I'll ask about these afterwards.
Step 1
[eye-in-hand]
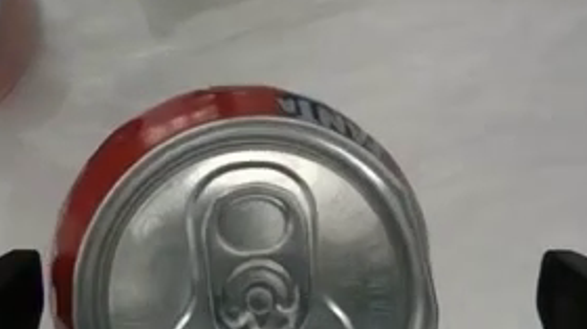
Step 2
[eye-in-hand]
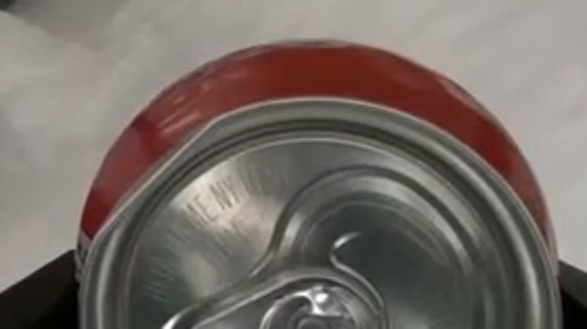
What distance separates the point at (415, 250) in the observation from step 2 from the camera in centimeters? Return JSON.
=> {"estimate_cm": 8.5}
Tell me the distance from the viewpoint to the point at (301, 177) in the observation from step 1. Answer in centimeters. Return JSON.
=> {"estimate_cm": 10.6}
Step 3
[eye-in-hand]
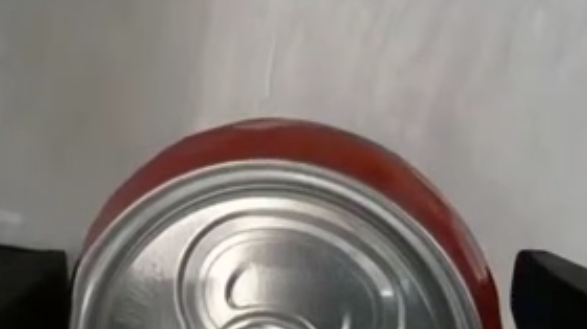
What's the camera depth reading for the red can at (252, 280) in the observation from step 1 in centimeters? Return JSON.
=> {"estimate_cm": 10.4}
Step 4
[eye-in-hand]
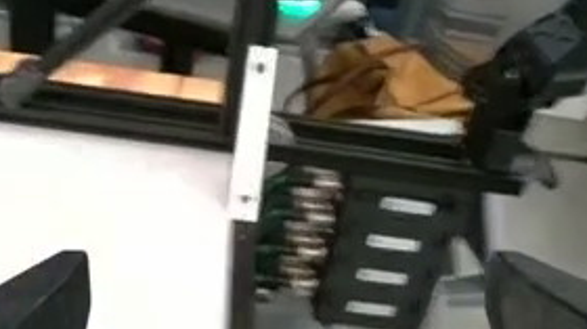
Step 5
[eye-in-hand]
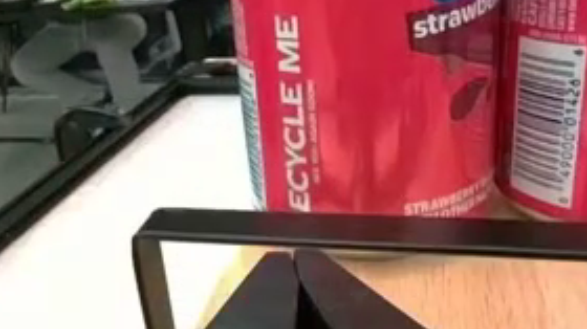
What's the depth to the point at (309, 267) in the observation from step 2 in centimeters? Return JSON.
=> {"estimate_cm": 8.4}
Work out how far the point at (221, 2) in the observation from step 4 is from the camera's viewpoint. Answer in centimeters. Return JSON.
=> {"estimate_cm": 84.7}
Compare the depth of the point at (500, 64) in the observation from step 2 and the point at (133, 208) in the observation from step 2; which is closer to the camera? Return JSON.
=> {"estimate": "point at (133, 208) in the observation from step 2"}
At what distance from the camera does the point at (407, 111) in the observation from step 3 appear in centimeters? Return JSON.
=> {"estimate_cm": 20.5}
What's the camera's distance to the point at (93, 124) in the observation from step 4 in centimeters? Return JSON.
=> {"estimate_cm": 61.6}
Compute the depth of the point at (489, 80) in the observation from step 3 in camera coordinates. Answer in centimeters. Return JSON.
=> {"estimate_cm": 20.4}
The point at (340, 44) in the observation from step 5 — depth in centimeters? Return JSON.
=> {"estimate_cm": 15.5}
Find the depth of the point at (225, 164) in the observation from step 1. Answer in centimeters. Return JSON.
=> {"estimate_cm": 10.4}
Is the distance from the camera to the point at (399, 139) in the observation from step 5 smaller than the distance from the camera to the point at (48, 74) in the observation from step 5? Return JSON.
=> {"estimate": true}
